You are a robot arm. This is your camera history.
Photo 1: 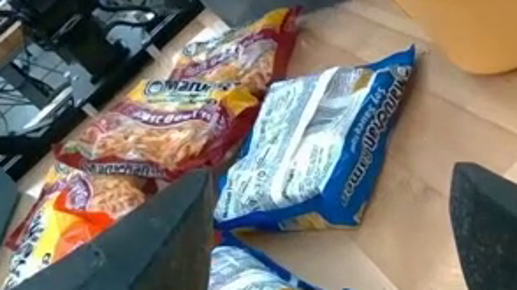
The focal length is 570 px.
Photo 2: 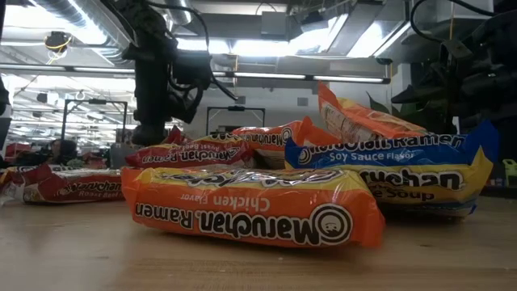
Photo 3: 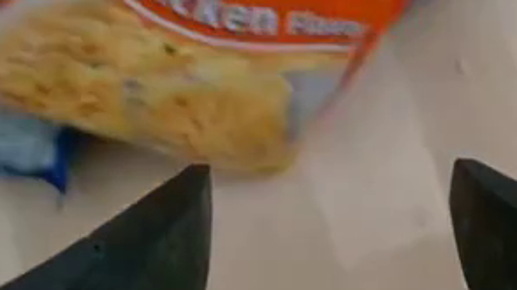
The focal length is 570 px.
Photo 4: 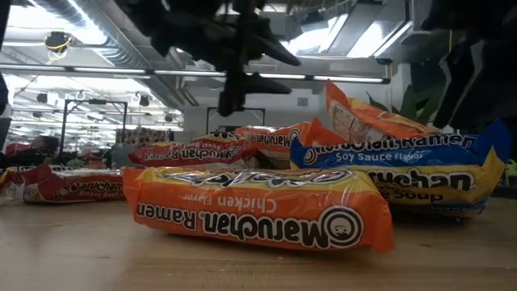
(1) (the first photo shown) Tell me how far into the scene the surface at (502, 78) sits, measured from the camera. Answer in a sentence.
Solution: The picture puts the surface at (502, 78) at a depth of 0.299 metres.
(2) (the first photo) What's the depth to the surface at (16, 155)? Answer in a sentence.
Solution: Looking through the camera, the surface at (16, 155) is about 0.723 metres away.
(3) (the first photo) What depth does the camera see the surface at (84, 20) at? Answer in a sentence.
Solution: Relative to the camera, the surface at (84, 20) sits at a depth of 0.704 metres.
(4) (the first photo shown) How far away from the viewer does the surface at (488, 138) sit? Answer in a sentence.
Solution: The range from the camera to the surface at (488, 138) is 0.278 metres.
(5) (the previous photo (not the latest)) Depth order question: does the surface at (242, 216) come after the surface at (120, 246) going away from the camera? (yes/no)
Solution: yes
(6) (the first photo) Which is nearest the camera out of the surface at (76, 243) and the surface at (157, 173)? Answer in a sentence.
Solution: The surface at (76, 243) and the surface at (157, 173) differ in depth, and the closer of them is the surface at (76, 243).
